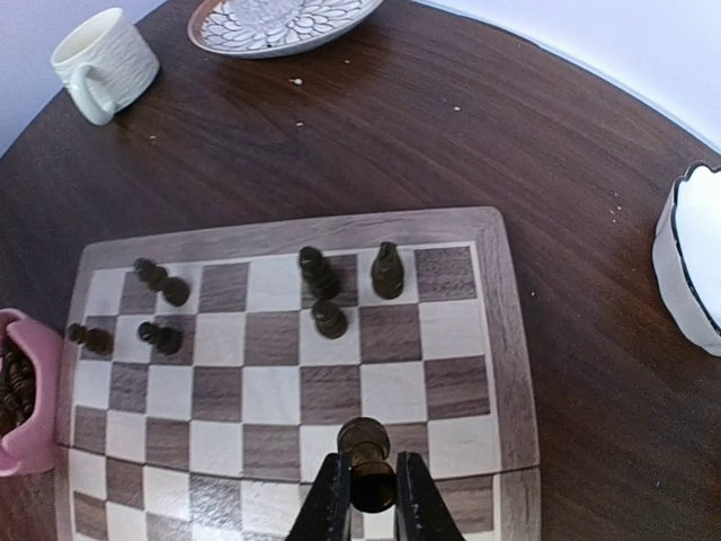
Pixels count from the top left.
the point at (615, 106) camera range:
0.27 meters
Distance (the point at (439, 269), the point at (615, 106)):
0.24 meters
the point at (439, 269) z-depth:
0.20 meters
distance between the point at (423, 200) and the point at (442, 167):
0.03 meters
